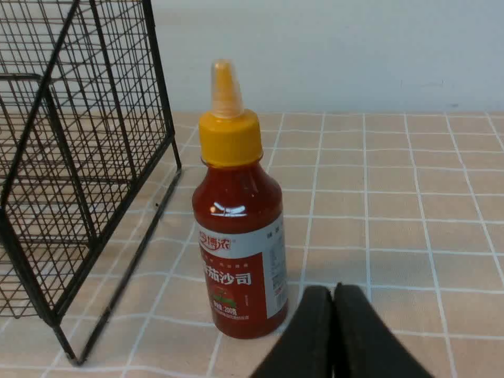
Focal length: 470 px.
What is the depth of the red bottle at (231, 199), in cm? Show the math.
Physical size ≈ 5.2 cm
Opposite edges: (192, 202), (282, 197)
Size in the image = √((282 − 192)² + (202 − 197)²) = 90 px
Distance = focal length × physical size / size in the image = 470 × 5.2 / 90 = 27.2 cm
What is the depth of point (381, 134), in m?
0.55
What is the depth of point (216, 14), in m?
0.55
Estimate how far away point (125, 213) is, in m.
0.44
